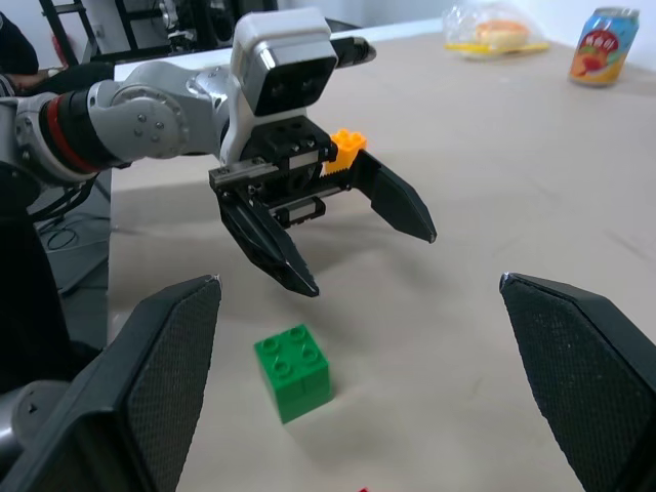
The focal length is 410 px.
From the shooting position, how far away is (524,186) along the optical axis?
0.377 metres

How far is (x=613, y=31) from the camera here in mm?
528

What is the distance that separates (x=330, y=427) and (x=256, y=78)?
0.601ft

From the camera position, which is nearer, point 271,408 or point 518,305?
point 518,305

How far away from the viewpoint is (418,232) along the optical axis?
9.76 inches

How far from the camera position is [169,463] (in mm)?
67

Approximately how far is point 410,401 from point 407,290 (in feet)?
0.265

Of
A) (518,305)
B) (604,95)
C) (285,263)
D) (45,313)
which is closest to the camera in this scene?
(518,305)

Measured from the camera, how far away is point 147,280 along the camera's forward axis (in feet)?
1.007

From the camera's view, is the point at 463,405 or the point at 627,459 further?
the point at 463,405

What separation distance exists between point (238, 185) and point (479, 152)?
301 mm

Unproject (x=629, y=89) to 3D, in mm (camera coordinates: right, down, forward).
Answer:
(414, -211, 545)

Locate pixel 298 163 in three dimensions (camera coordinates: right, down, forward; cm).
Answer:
(-1.5, -4.9, 24.4)

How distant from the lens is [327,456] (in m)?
0.201

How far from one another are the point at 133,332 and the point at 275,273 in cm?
15.0

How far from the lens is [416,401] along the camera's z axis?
8.66 inches

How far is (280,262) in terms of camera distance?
0.209 metres

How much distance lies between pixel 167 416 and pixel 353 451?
158 mm

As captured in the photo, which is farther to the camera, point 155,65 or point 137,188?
point 137,188

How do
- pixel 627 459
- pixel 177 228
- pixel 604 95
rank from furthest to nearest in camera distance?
1. pixel 604 95
2. pixel 177 228
3. pixel 627 459

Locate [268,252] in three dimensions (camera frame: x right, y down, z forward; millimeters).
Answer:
(-29, 4, 212)

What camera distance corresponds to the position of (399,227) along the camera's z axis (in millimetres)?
262

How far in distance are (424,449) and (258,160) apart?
0.585 ft
